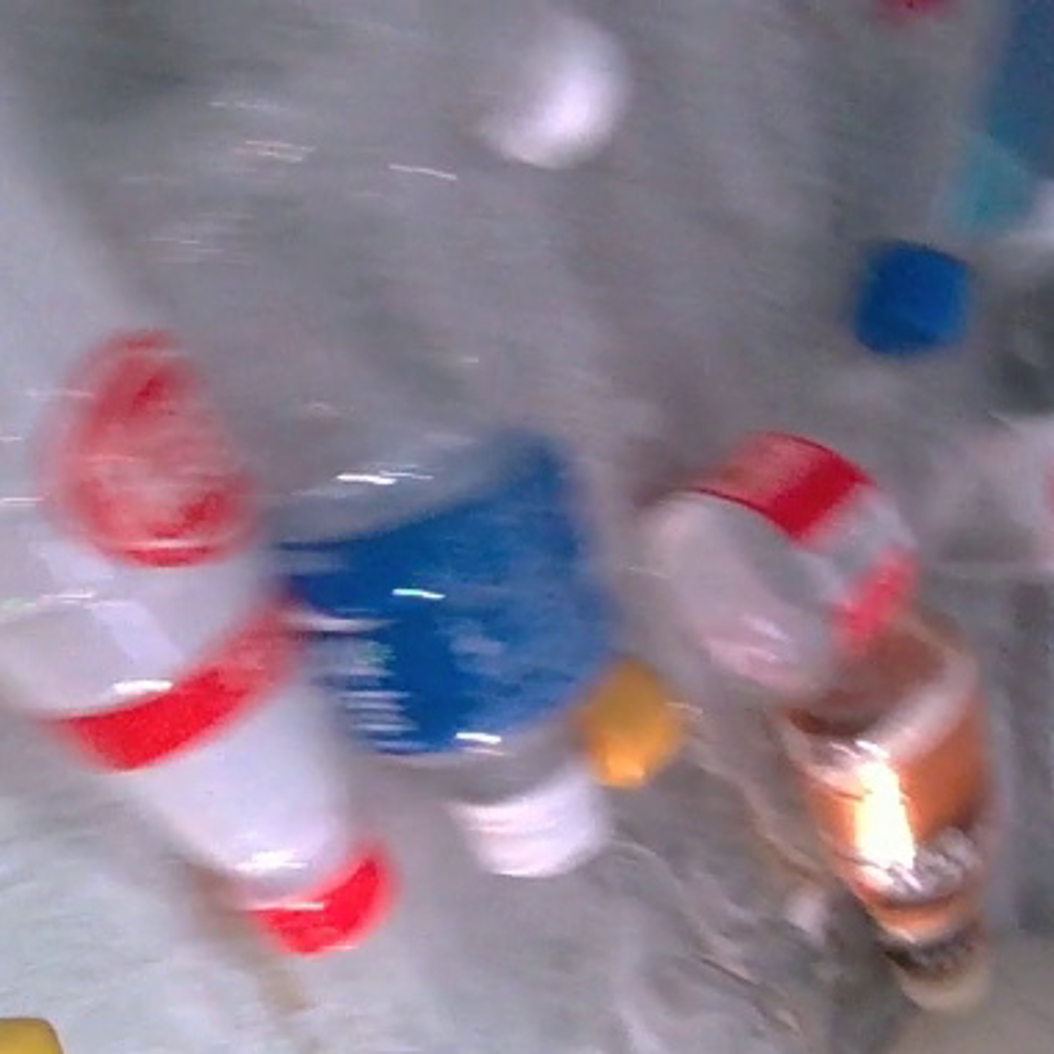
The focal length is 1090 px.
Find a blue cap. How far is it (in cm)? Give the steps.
Location: (914, 291)
Opposite edges: (858, 300), (966, 300)
Size in the image = 966 - 858 = 108 px
Physical size ≈ 3.1 cm
Distance from the camera = focal length * physical size / size in the image = 1090 * 3.1 / 108 = 31.3 cm
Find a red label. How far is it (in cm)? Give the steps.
Location: (153, 482)
Opposite edges: (85, 363), (188, 562)
Size in the image = sqrt((188 - 85)^2 + (562 - 363)^2) = 224 px
Physical size ≈ 3.4 cm
Distance from the camera = focal length * physical size / size in the image = 1090 * 3.4 / 224 = 16.5 cm
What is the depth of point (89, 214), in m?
0.203
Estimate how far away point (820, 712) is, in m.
0.295
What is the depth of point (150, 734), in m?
0.185
